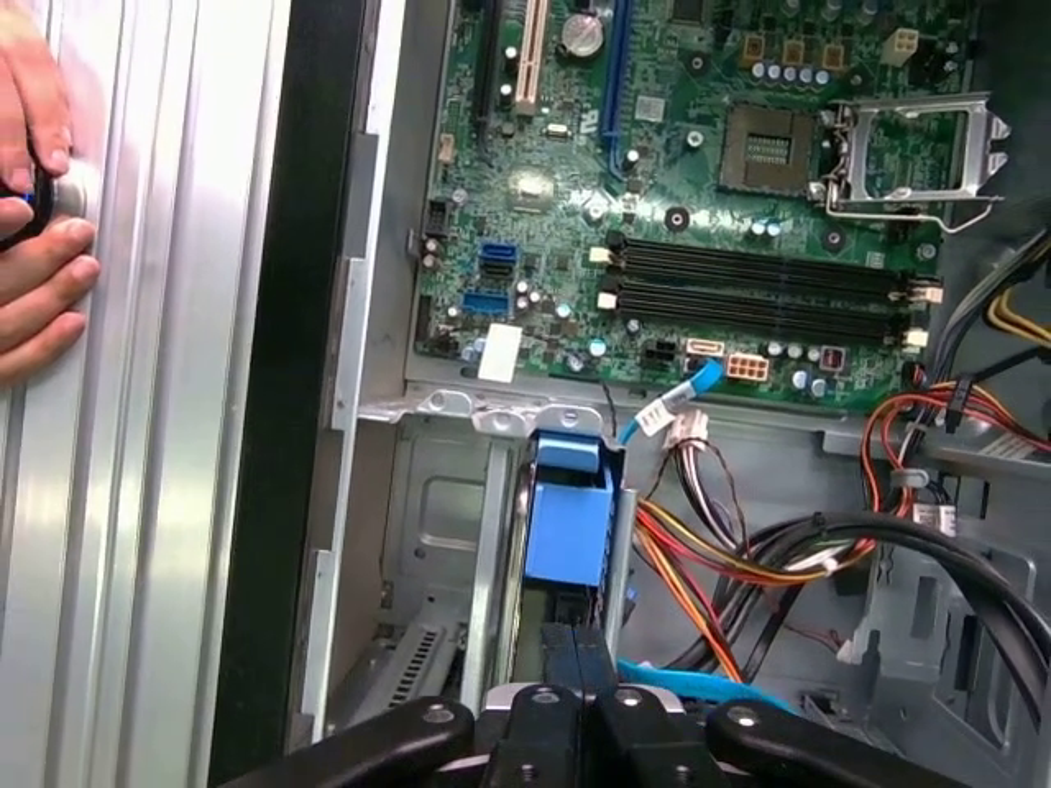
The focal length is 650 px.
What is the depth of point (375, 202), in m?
0.166
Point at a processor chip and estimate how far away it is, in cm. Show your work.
Location: (767, 148)
Edges: (725, 145), (810, 156)
Size in pixels = √((810 − 725)² + (156 − 145)²) = 86 px
Real size ≈ 4.0 cm
Depth = focal length × real size / size in pixels = 650 × 4.0 / 86 = 30.2 cm
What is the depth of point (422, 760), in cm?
9.7
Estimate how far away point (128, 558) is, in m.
0.348
